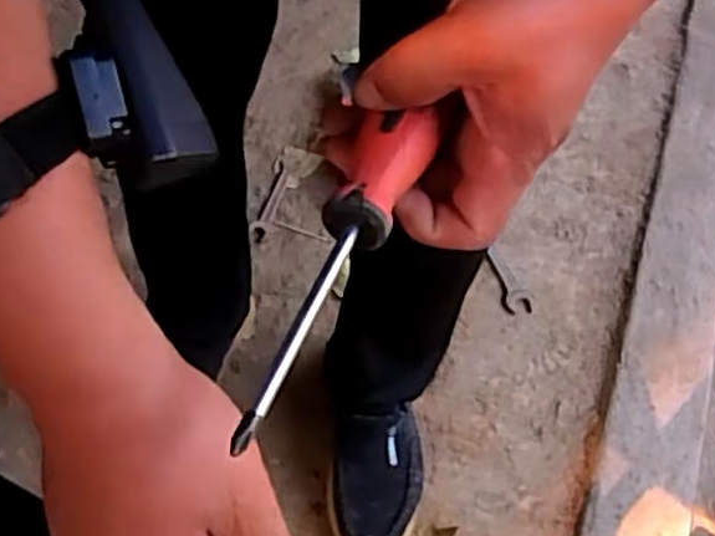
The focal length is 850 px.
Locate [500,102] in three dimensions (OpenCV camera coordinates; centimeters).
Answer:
(5.5, -6.4, 32.5)

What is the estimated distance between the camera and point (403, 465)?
93.6cm

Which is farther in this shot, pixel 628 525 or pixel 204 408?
pixel 628 525

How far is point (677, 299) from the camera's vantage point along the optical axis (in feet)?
3.539

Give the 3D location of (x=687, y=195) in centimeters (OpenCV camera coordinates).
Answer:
(45.3, -10.0, 116.0)

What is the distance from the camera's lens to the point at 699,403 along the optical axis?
1005 mm

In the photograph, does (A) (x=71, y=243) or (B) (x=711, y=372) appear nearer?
(A) (x=71, y=243)

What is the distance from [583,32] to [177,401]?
200mm

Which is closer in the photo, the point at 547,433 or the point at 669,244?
the point at 547,433

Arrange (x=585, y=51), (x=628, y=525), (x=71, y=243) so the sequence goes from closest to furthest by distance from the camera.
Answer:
(x=71, y=243)
(x=585, y=51)
(x=628, y=525)

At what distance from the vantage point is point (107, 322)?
0.287m

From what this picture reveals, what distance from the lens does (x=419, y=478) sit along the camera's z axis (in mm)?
954

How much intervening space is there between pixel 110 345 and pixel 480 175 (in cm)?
15.7

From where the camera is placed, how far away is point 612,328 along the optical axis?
1071mm

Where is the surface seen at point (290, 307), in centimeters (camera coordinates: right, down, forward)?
(-8.5, 5.0, 109.1)

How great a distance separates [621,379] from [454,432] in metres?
0.208

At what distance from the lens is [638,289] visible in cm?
108.6

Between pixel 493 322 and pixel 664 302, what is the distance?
0.718 feet

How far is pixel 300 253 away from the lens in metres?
1.129

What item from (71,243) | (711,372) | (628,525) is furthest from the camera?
(711,372)

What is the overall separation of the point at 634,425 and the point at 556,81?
75.3cm

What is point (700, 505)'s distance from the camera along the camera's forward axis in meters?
0.939

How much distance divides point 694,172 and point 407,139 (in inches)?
37.92
